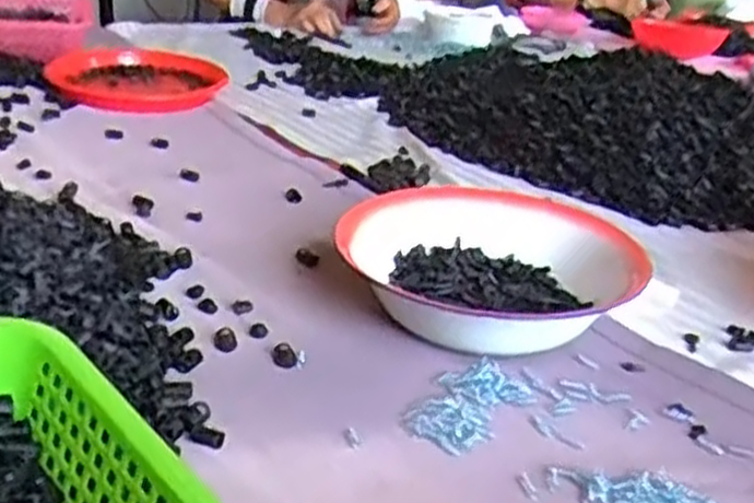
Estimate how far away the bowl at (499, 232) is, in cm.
71.7
